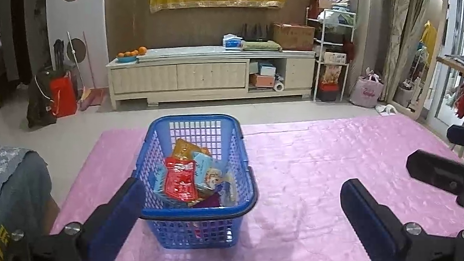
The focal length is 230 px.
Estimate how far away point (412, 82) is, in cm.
214.2
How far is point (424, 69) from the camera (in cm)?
220.0
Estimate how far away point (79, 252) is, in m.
0.055
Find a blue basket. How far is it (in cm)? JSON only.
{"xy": [180, 227], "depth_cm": 27.4}
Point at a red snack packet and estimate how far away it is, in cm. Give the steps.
Pixel: (180, 187)
Endpoints: (165, 178), (194, 179)
Span in pixels = √((194 − 165)² + (179 − 178)²) = 29 px
Physical span ≈ 5.1 cm
Distance = focal length × physical span ÷ span in pixels = 230 × 5.1 ÷ 29 = 40.4 cm
